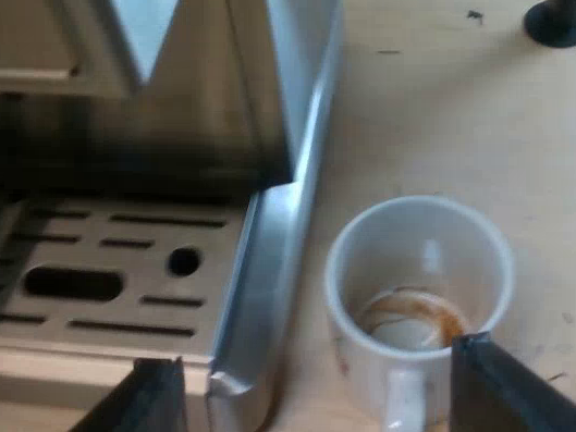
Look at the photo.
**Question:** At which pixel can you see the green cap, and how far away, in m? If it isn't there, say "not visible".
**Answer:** not visible

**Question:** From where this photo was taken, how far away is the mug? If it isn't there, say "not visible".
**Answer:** Around 0.35 metres.

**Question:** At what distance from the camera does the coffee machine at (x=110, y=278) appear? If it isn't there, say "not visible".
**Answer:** About 0.36 metres.

